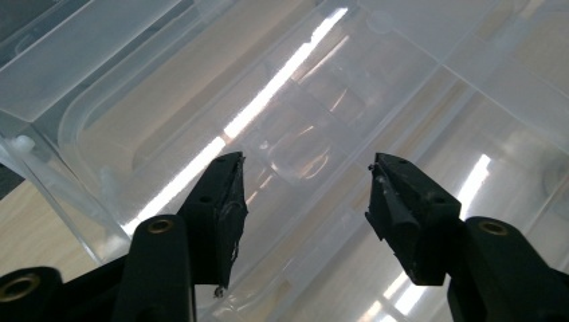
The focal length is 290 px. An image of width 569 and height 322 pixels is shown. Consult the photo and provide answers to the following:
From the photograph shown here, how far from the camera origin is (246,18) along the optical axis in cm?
31.3

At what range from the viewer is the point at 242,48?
303mm

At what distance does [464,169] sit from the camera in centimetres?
26.5

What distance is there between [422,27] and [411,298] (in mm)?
268

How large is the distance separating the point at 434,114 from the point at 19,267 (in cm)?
39.7

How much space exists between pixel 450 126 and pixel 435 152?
3.1 centimetres

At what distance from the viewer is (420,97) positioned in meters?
0.286

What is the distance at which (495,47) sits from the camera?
0.301 meters

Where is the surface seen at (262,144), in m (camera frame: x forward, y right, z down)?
(0.274, -0.021, -0.016)

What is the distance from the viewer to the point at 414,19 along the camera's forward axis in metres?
0.311

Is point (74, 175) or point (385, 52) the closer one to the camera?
point (74, 175)

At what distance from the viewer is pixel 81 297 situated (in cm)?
6.4

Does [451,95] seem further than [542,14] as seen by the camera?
No

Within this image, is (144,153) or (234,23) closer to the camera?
(144,153)

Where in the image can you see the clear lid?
(302, 101)

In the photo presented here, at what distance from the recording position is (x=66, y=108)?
284mm

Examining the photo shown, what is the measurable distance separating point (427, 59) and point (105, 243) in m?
0.353

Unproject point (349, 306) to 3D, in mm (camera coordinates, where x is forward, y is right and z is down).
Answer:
(235, 53, 118)
